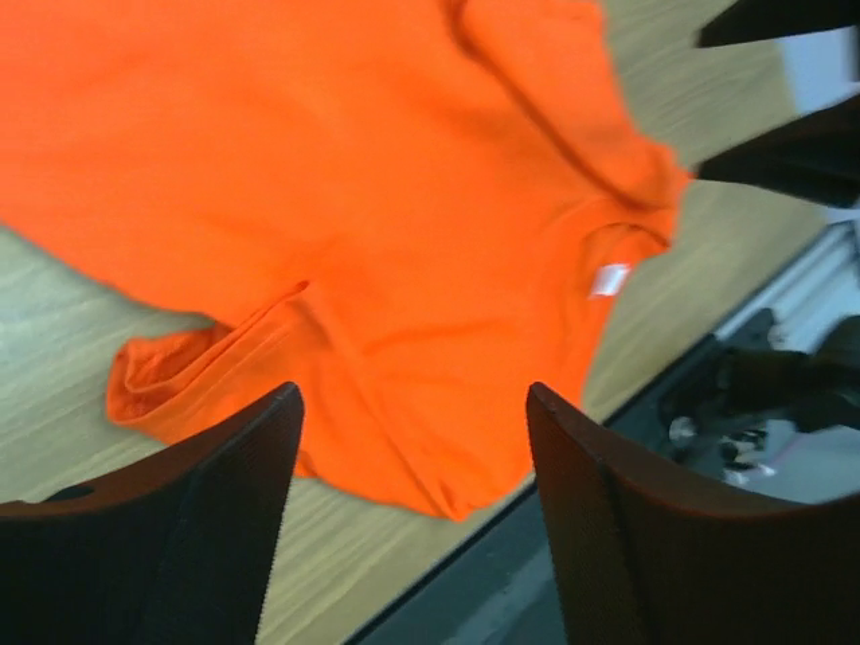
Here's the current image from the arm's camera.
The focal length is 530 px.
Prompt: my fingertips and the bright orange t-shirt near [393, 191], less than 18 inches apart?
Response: Yes

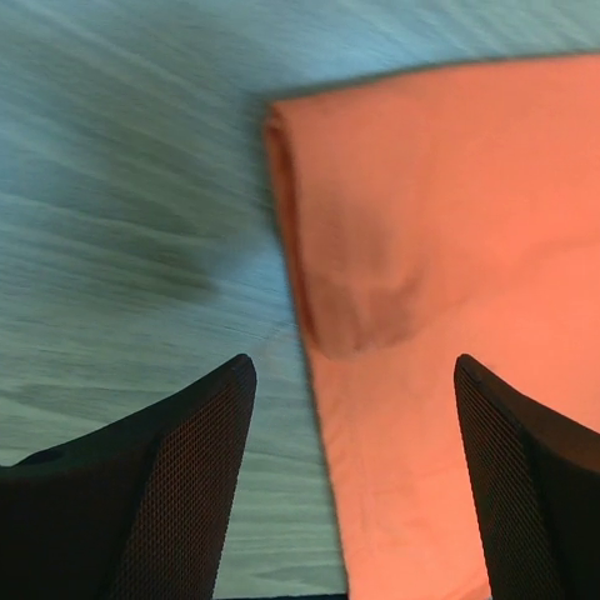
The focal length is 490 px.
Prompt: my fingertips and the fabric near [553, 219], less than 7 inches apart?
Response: Yes

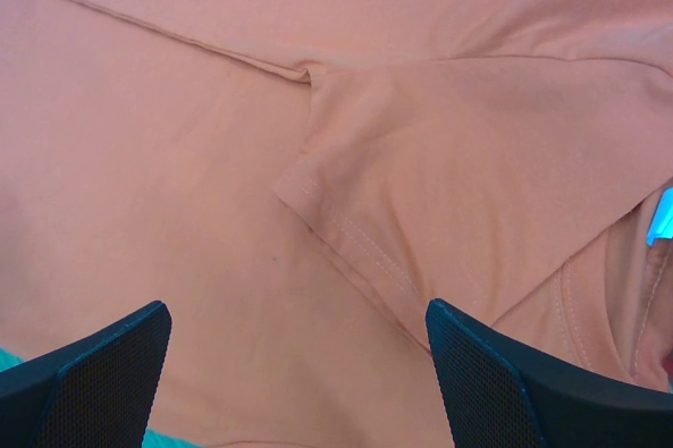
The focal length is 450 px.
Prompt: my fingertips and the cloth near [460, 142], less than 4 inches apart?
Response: No

